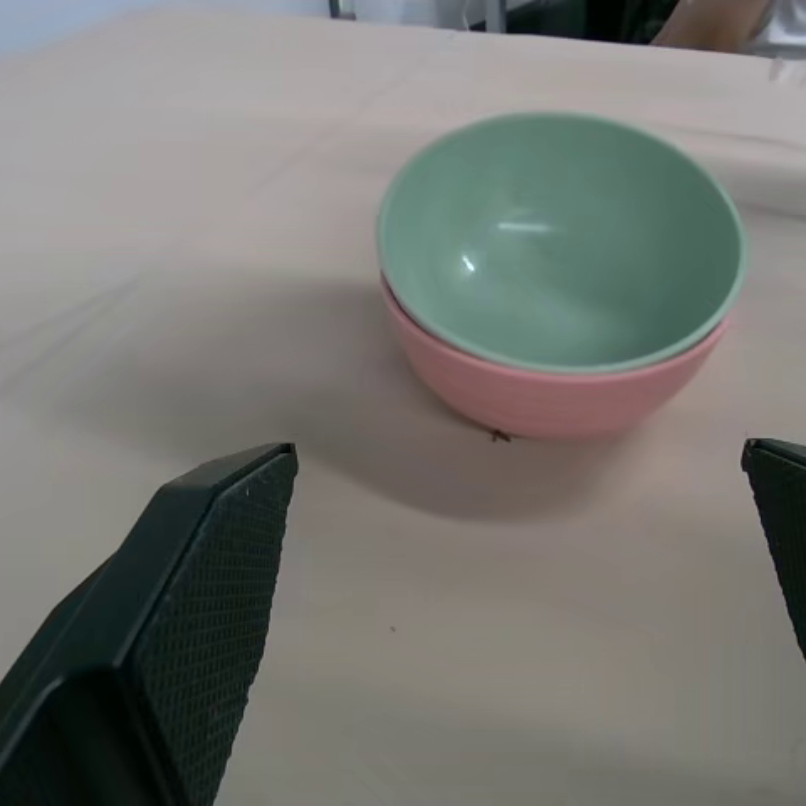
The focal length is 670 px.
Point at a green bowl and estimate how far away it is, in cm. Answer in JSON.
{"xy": [551, 242], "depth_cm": 29.5}
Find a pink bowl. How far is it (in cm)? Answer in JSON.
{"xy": [506, 398], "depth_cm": 22.3}
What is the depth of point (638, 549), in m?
0.222
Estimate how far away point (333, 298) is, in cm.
32.8
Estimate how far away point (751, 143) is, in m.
0.484
